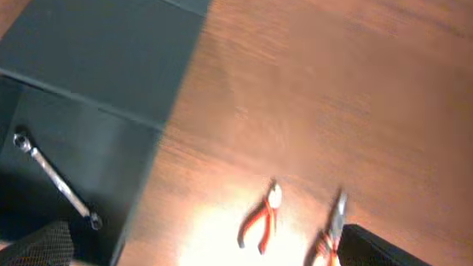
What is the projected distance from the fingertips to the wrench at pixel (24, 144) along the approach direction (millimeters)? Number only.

258

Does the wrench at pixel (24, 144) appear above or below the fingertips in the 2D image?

above

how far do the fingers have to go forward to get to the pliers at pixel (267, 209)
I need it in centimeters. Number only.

26.7

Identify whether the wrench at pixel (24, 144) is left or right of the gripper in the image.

left

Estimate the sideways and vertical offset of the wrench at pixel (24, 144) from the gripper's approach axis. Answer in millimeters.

244 left and 92 down

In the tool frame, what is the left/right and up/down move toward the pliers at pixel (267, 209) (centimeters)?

9.4 right and 20.6 down

